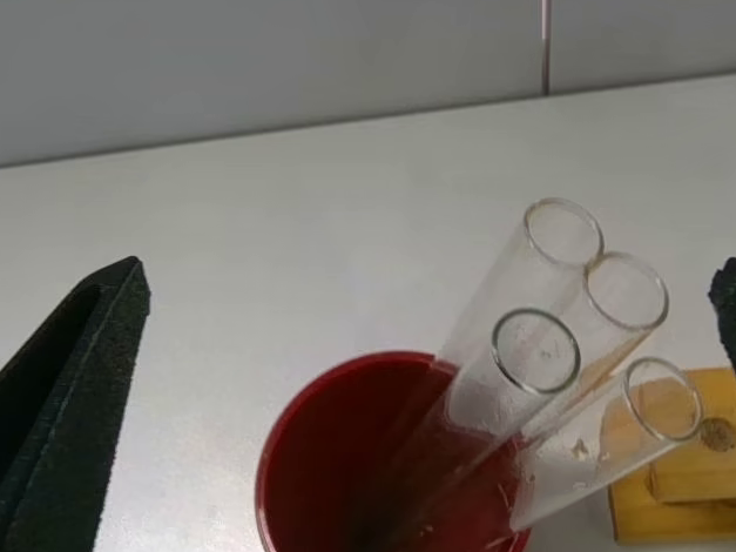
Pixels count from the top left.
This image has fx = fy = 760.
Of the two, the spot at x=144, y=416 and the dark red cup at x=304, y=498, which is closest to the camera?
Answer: dark red cup at x=304, y=498
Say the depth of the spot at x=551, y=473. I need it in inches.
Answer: 6.9
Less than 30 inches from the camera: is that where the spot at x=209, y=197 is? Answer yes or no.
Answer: Yes.
